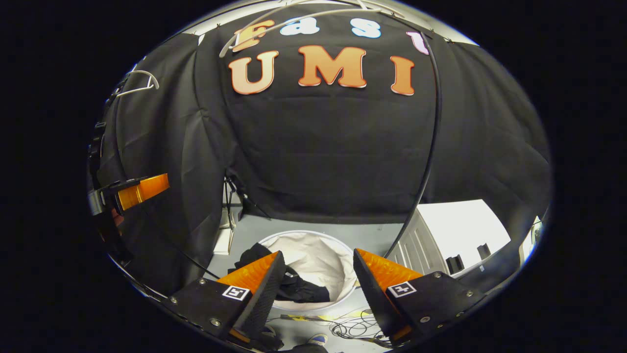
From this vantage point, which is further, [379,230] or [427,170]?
[379,230]

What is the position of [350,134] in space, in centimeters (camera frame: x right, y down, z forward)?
(20.8, -30.5, 86.4)

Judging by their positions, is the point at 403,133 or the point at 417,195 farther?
the point at 403,133

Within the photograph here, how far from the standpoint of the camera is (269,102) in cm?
78.2

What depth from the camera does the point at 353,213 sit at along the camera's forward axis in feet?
4.05

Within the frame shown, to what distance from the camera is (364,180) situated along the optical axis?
103.7 centimetres

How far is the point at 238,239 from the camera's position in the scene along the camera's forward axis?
3.740 ft

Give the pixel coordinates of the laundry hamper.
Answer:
(318, 260)

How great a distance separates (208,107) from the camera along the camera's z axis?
774mm

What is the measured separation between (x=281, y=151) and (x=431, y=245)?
97.1cm

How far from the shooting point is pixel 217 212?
3.428ft

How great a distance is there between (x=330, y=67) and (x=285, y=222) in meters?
1.36

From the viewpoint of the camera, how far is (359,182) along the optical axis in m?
1.05

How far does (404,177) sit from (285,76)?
1.09 metres

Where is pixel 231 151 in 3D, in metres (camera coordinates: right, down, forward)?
(-0.592, -0.229, 0.988)

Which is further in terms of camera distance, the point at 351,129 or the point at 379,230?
the point at 379,230

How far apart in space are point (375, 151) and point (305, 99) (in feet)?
1.80

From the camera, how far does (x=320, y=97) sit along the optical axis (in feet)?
2.49

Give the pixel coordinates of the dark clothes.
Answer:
(294, 289)
